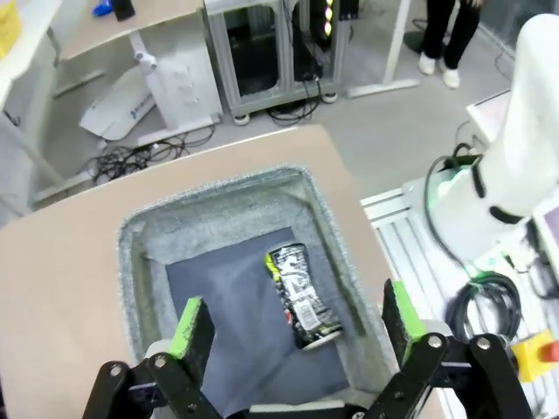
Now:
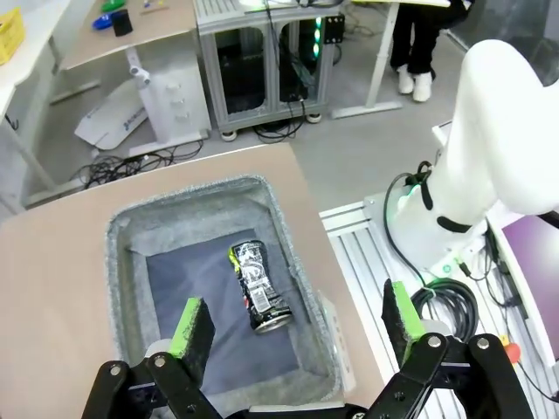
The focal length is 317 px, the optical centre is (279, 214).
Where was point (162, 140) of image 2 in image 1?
[172, 127]
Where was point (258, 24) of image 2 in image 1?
[270, 2]
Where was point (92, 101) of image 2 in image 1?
[97, 91]
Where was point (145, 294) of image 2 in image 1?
[167, 310]
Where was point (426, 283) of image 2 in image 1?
[472, 277]
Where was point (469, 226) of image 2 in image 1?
[522, 217]
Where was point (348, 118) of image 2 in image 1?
[365, 97]
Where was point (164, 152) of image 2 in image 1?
[175, 139]
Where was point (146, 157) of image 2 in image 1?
[156, 146]
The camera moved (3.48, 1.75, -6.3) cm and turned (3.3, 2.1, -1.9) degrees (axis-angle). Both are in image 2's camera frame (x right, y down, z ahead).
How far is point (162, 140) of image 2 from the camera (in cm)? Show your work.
Same point in image 1: (172, 127)
Lens distortion: too large to triangulate
Estimated depth ≈ 168.4 cm
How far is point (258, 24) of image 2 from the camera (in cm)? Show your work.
Same point in image 1: (270, 2)
Lens distortion: too large to triangulate
Estimated depth ≈ 122.8 cm
